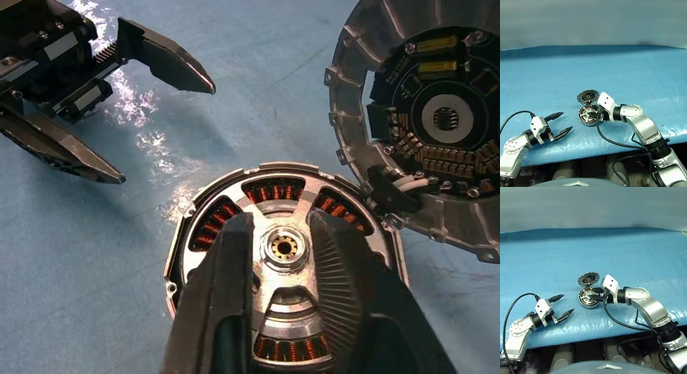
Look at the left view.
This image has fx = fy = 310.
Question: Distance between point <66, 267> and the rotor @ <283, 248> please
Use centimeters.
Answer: 11.6 cm

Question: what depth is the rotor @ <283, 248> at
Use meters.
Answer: 0.117 m

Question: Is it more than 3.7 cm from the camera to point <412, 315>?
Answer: yes

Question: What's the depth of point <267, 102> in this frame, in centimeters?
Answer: 22.5 cm

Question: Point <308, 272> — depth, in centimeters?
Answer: 10.9 cm

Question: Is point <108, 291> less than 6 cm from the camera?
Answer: no

